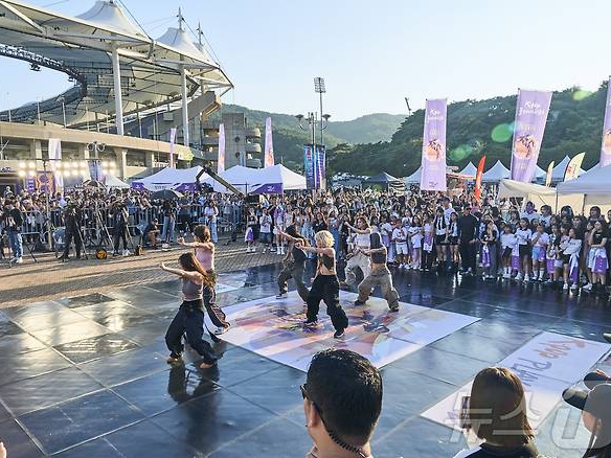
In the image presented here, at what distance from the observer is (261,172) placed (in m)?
19.6

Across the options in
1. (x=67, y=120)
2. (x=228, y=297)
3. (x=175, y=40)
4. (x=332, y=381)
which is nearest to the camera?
(x=332, y=381)

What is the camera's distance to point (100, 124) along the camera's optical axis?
7797 cm

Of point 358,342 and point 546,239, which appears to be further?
point 546,239

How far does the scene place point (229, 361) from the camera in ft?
20.8

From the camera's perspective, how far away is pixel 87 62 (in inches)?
2233

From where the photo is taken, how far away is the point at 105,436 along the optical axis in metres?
4.41

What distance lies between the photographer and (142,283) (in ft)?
37.1

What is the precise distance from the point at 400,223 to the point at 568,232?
4206 mm

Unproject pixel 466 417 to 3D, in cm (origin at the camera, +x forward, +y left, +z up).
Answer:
(202, -70, -83)

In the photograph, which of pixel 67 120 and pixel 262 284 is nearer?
pixel 262 284

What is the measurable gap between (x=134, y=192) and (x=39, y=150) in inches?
823

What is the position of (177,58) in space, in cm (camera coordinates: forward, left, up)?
(5808, 1644, 2192)

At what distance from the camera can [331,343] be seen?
6.85 metres

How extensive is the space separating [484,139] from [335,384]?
64.4 m

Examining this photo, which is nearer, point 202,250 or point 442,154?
point 202,250

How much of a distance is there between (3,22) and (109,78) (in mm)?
26513

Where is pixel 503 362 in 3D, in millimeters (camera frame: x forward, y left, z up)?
(6135, -2642, -1780)

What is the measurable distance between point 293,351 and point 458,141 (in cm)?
6252

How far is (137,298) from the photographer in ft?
32.4

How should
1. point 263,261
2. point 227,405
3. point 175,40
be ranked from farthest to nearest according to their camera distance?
point 175,40 > point 263,261 > point 227,405

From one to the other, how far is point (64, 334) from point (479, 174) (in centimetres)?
1870

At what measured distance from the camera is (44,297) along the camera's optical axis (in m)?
9.97
